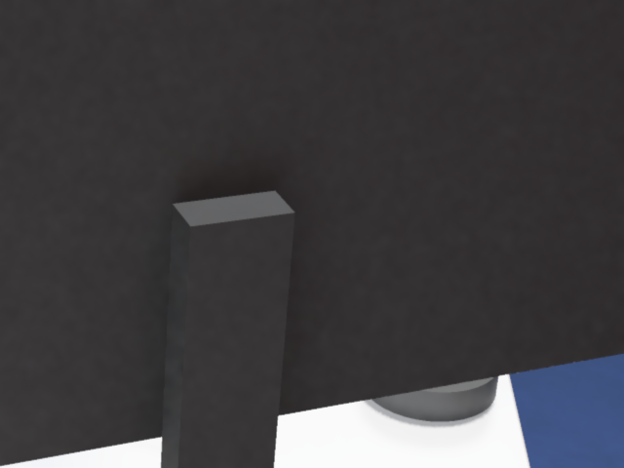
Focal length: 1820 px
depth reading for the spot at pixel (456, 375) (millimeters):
1028
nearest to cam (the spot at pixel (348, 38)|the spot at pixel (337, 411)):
spot at pixel (348, 38)
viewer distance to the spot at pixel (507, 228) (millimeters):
994
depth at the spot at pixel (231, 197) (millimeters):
907
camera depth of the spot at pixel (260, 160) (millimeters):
907
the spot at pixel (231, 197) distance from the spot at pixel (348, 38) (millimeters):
98
